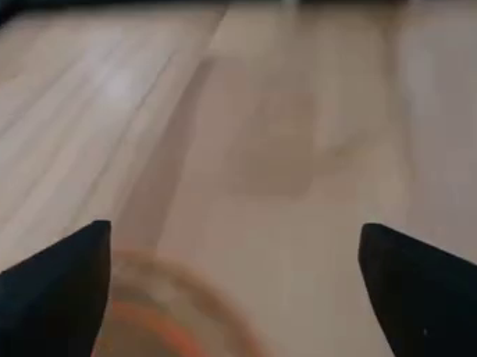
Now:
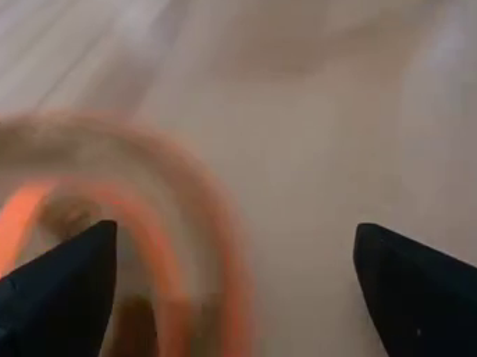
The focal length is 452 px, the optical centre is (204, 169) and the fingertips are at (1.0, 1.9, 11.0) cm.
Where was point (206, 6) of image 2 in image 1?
[206, 119]
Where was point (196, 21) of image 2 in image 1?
[199, 137]
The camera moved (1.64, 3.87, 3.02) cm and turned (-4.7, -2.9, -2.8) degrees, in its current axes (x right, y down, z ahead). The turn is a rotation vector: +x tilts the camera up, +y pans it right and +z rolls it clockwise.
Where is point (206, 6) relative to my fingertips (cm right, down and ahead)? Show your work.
In image 1: (206, 119)
Lens distortion: small
Corrected for the turn = (206, 119) rotated by (4.7, 2.9, 2.8) degrees = (232, 82)
Parallax in y = 82 - 6 = 76 px
Pixels from centre = 82 - 169 = -87 px
Depth = (focal length · move down - pixels from centre · move ahead) / parallax = (452 · 3.87 - (-87) · 3.02) / 76 = (1749.24 - (-262.74)) / 76 = 2011.98 / 76 = 26.5 cm
Right of the camera = (x - centre x) · depth / focal length = (206 - 204) · 26.5 / 452 = 0.1 cm
Down from the camera = (y - centre y) · depth / focal length = (6 - 169) · 26.5 / 452 = -9.6 cm
Offset = (right, down, depth) - fingertips = (0.1, -9.6, 26.5) - (1.0, 1.9, 11.0) = (-0.9, -11.5, 15.5) cm
Would the fingertips close on that exact spot? no
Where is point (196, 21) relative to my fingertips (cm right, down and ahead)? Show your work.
In image 1: (199, 137)
Lens distortion: small
Corrected for the turn = (199, 137) rotated by (4.7, 2.9, 2.8) degrees = (224, 100)
Parallax in y = 100 - 21 = 79 px
Pixels from centre = 100 - 169 = -69 px
Depth = (focal length · move down - pixels from centre · move ahead) / parallax = (452 · 3.87 - (-69) · 3.02) / 79 = (1749.24 - (-208.38)) / 79 = 1957.62 / 79 = 24.8 cm
Right of the camera = (x - centre x) · depth / focal length = (196 - 204) · 24.8 / 452 = -0.4 cm
Down from the camera = (y - centre y) · depth / focal length = (21 - 169) · 24.8 / 452 = -8.1 cm
Offset = (right, down, depth) - fingertips = (-0.4, -8.1, 24.8) - (1.0, 1.9, 11.0) = (-1.4, -10.0, 13.8) cm
Would the fingertips close on that exact spot? no
